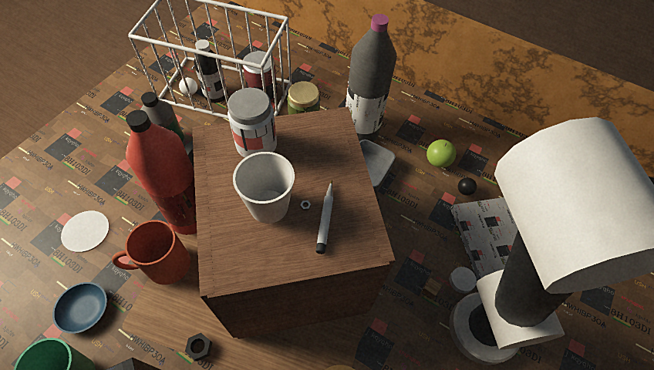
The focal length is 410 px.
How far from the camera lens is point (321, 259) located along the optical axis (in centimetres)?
54.0

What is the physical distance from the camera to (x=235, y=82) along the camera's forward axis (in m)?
1.058

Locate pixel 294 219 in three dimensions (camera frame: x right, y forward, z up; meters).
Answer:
(-0.045, 0.569, -0.048)

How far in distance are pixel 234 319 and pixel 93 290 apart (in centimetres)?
32.6

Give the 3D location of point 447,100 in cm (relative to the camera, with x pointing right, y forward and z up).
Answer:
(31.0, 105.2, 21.7)

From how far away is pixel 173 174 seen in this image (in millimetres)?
661

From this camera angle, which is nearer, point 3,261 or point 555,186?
point 555,186

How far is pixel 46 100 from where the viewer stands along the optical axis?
81.16 inches

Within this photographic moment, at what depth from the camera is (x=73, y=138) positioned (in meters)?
0.947

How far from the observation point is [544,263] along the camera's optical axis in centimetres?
28.6

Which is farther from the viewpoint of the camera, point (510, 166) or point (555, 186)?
point (510, 166)

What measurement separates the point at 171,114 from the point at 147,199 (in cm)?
18.7

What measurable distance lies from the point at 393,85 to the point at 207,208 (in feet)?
2.212

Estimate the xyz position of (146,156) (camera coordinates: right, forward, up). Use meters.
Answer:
(-0.272, 0.619, 0.044)

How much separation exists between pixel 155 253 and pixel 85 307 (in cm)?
14.7

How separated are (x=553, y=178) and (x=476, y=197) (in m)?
0.643

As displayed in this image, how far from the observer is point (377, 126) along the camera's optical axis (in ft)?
3.049

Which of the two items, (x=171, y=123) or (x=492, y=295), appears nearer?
(x=492, y=295)

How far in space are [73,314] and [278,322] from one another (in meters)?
0.381

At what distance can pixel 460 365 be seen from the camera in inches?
28.49

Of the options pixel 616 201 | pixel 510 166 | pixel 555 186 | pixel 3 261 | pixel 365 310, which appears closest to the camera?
pixel 616 201

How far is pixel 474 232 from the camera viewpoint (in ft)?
2.750

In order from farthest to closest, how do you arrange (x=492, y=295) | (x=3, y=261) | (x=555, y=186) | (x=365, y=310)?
(x=3, y=261), (x=365, y=310), (x=492, y=295), (x=555, y=186)
